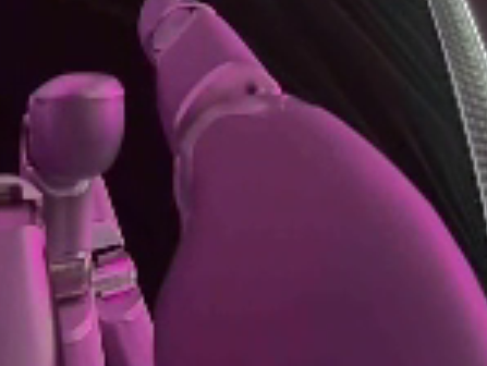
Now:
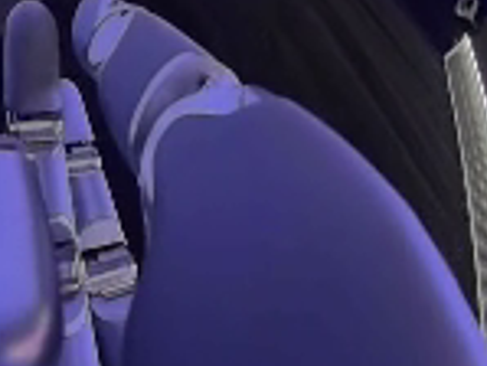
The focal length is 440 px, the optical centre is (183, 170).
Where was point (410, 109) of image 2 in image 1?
[385, 15]
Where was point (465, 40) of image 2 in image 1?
out of view
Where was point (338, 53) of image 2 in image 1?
out of view
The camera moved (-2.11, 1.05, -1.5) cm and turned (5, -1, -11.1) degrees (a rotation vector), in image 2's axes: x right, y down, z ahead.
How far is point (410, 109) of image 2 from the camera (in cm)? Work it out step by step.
Same point in image 1: (385, 15)
Lens distortion: too large to triangulate
Estimated depth ≈ 188.5 cm
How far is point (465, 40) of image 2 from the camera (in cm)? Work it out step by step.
Same point in image 1: out of view, so can't triangulate
Estimated depth ≈ 260.2 cm
